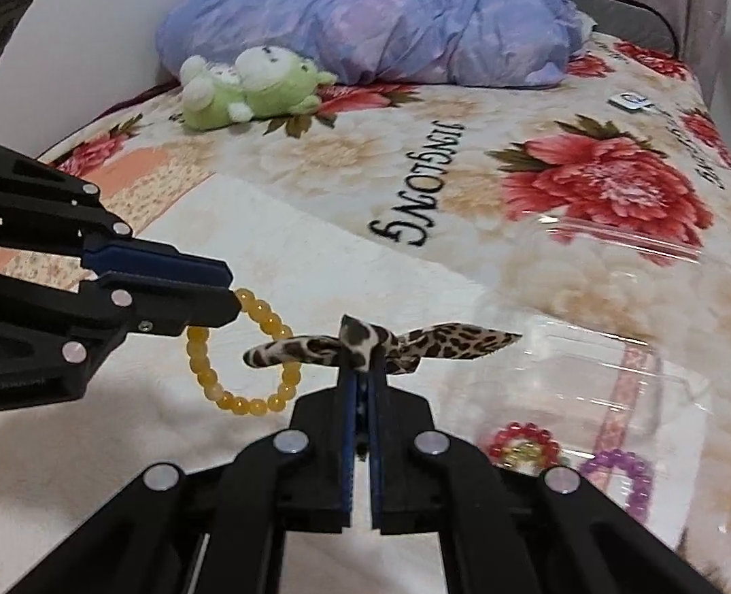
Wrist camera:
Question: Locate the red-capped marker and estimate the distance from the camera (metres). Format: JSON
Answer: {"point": null, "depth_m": null}

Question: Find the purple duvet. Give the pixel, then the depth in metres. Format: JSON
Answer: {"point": [378, 2], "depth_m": 0.577}

